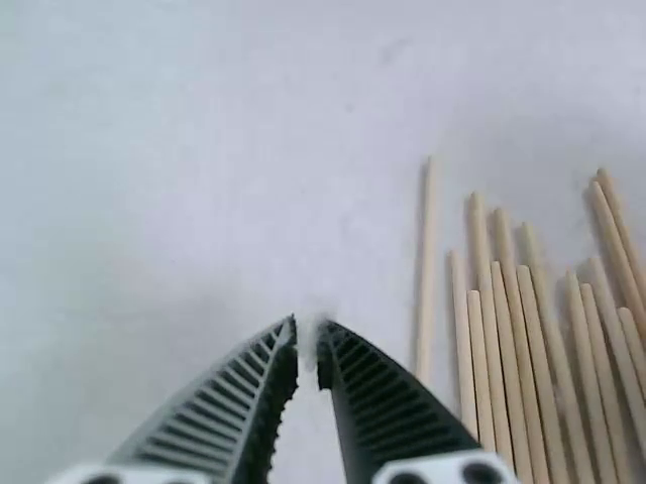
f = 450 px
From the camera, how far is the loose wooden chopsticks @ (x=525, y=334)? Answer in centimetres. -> 19.2 centimetres
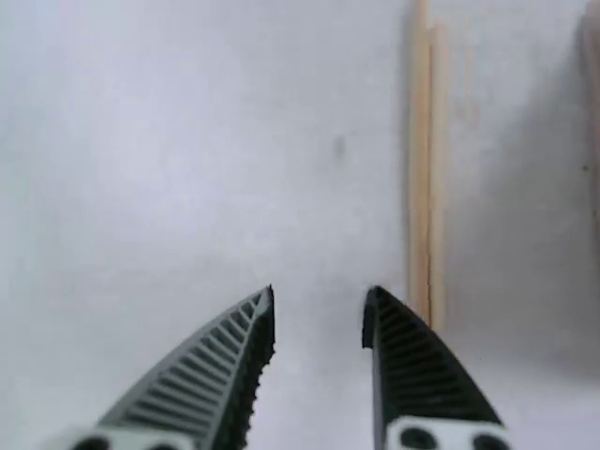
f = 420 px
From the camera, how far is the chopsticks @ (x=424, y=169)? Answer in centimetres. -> 13.9 centimetres
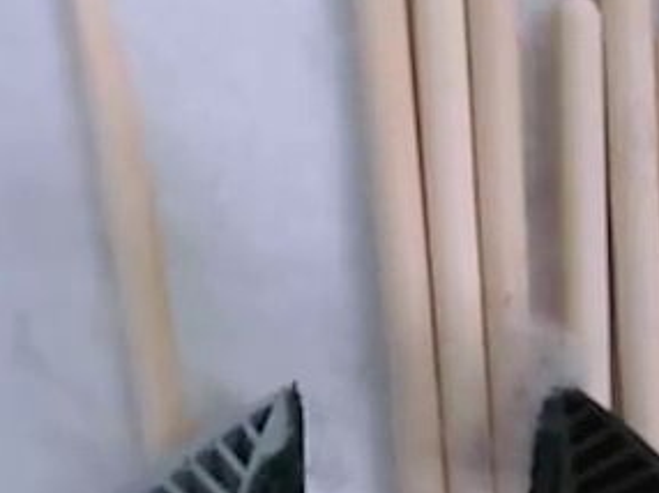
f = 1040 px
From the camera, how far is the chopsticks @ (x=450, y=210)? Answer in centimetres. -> 12.4 centimetres
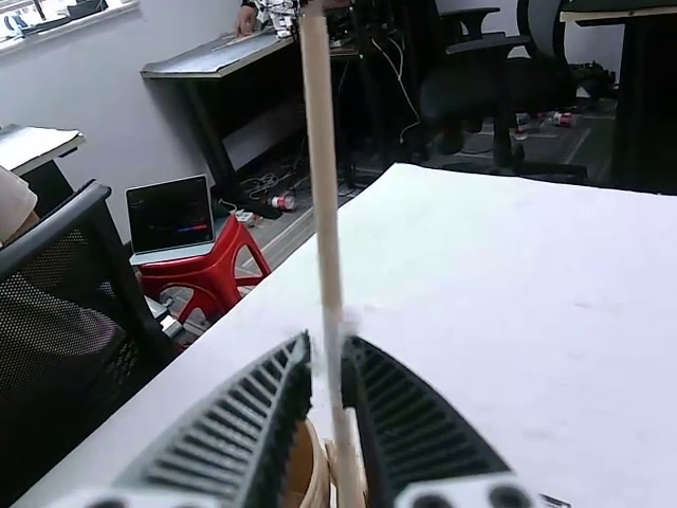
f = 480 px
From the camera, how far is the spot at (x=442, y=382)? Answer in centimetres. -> 42.3 centimetres
